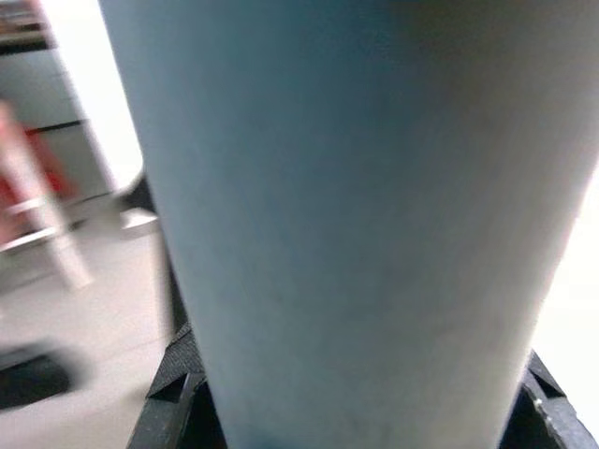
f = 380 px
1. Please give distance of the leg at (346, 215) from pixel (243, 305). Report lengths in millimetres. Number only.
20
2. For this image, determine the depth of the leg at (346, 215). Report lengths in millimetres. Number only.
43
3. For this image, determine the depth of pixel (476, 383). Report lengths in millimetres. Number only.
57
